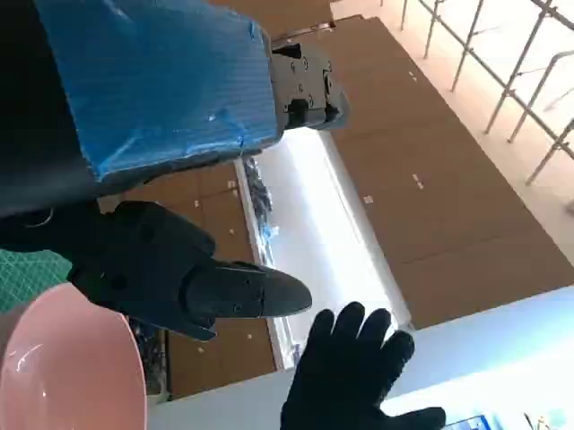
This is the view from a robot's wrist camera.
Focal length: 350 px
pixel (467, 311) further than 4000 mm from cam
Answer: no
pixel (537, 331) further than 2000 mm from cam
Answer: no
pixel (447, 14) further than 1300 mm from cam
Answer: yes
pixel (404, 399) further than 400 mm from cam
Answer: yes
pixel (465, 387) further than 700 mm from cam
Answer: yes
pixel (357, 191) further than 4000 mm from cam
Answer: no
